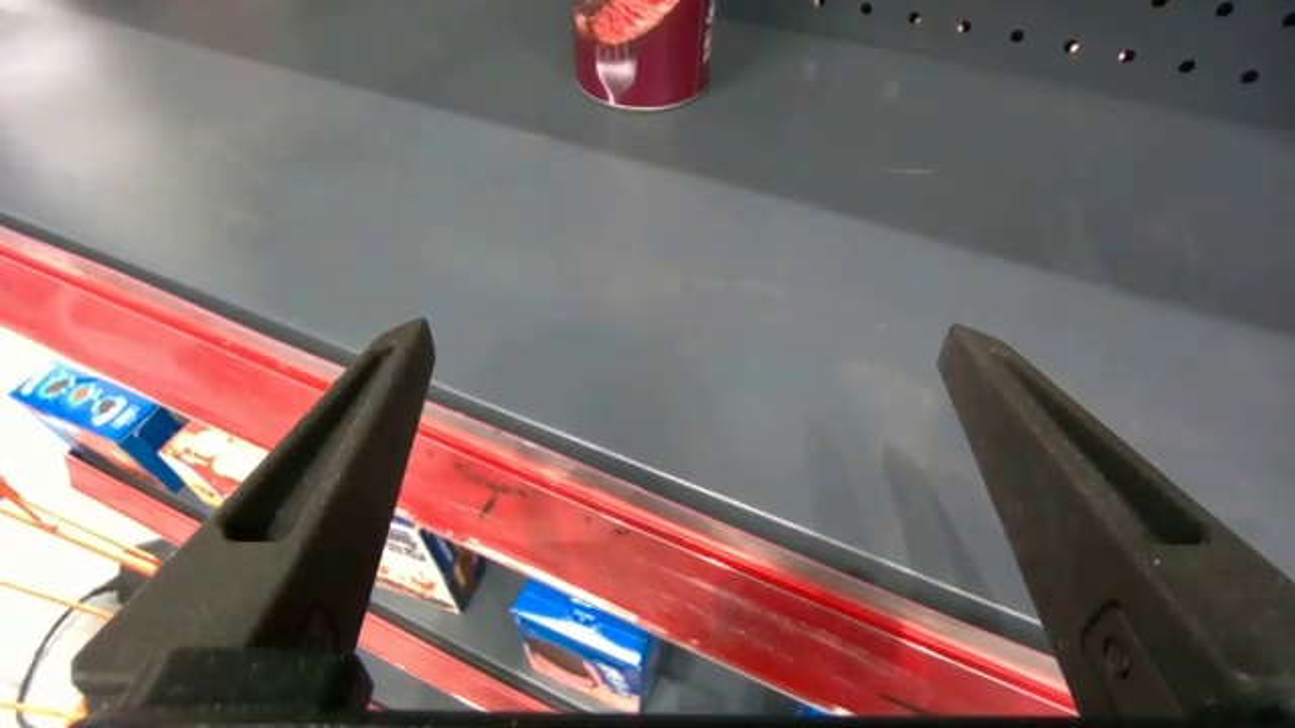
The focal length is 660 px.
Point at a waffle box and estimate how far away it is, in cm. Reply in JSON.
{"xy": [591, 650], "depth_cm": 41.1}
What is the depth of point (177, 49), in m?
0.300
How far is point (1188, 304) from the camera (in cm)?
19.4
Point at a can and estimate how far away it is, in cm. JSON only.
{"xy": [640, 37], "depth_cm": 26.3}
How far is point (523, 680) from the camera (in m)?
0.492
